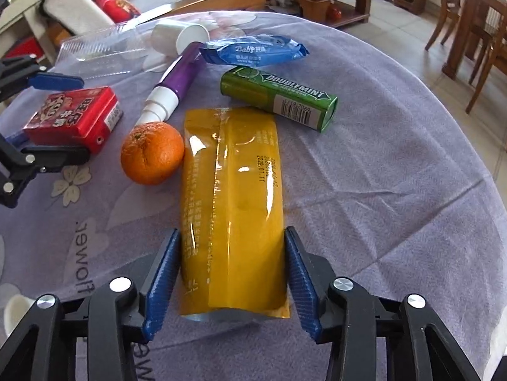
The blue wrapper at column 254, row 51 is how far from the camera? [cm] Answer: around 18 centimeters
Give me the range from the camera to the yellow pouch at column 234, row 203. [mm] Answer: around 112 millimeters
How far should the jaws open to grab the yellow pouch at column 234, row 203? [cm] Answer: around 5 centimeters
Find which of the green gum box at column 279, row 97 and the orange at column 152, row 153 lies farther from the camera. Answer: the green gum box
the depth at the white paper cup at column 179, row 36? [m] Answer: around 0.20 meters
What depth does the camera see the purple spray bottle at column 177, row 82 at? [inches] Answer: around 7 inches
